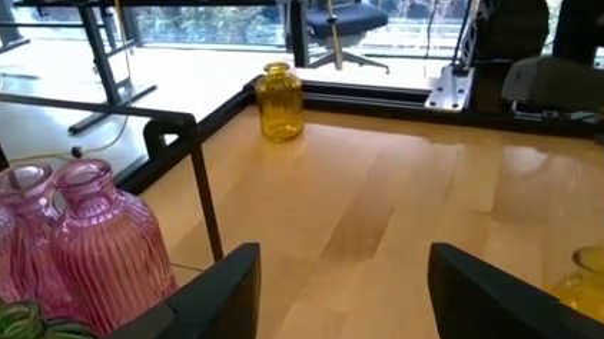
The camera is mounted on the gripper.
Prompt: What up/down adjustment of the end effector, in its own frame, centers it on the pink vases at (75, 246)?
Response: down: 68 mm

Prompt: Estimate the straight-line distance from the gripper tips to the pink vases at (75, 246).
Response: 203 mm

